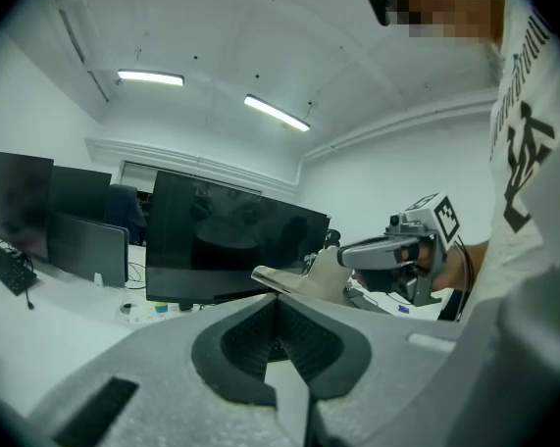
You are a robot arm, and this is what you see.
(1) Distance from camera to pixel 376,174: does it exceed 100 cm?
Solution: yes
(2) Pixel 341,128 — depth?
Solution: Roughly 2.712 m from the viewpoint.
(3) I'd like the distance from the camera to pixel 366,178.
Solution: The camera is 2.300 m from pixel 366,178.
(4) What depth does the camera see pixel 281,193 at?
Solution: Roughly 3.839 m.
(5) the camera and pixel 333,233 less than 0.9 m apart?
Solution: no
